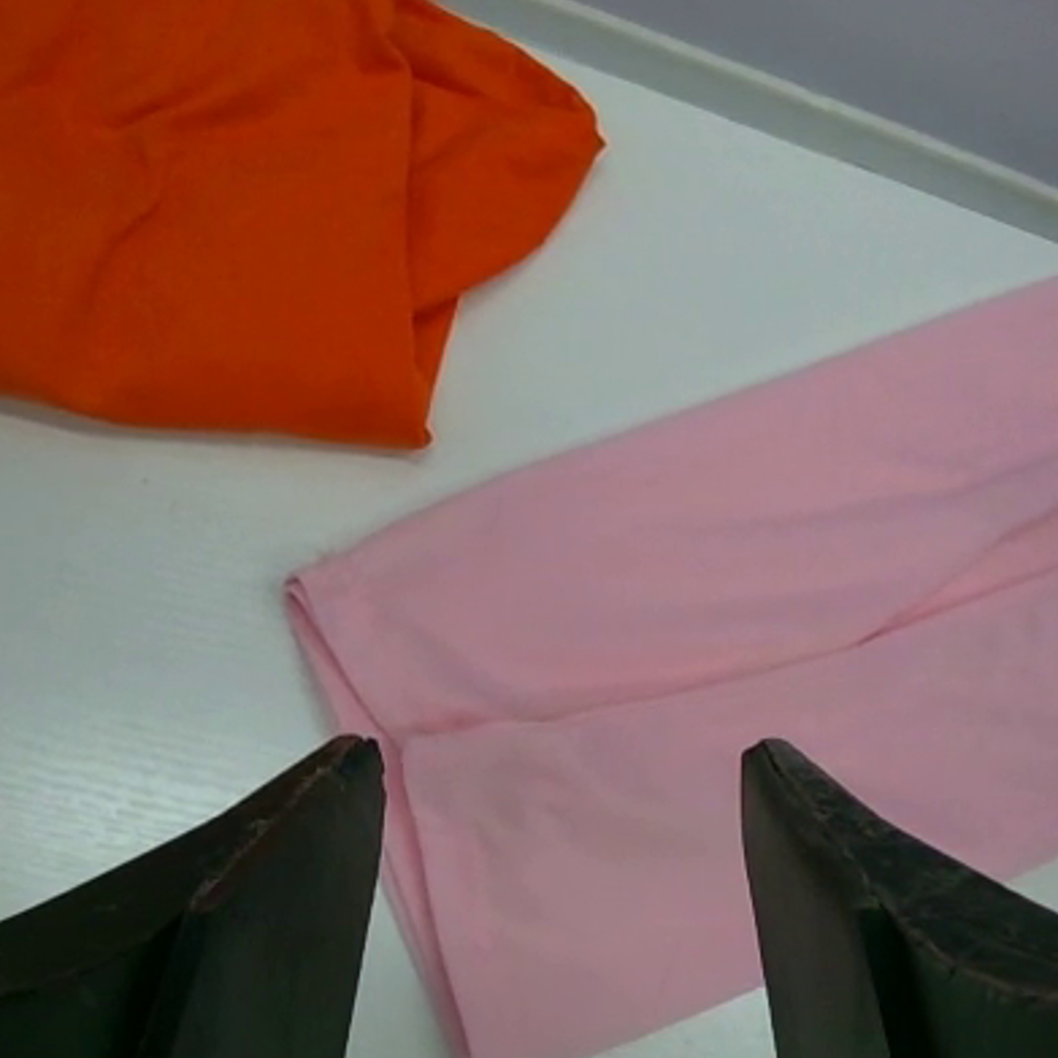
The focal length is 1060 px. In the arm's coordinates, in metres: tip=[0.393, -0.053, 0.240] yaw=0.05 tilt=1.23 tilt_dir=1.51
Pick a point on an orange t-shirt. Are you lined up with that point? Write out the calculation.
Orange t-shirt: at (161, 201)
Spot straight below the gripper: (397, 892)
Error right in the image ≈ -0.098 m
Error up in the image ≈ 0.227 m
Image right, in the arm's axes = (cos(yaw), sin(yaw)) = (cos(0.05), sin(0.05)) = (0.999, 0.050)
Image up, in the arm's axes = (-sin(yaw), cos(yaw)) = (-0.050, 0.999)
Move = error right × image right + error up × image up = -0.098 × (0.999, 0.050) + 0.227 × (-0.050, 0.999) = (-0.109, 0.222) m
New position = tip + move = (0.393, -0.053) + (-0.109, 0.222) = (0.284, 0.169) m
Length of the move = √((-0.109)² + 0.222²) = 0.247 m
Lined up (within 0.02 m)? 0.247 ≥ 0.02, so no
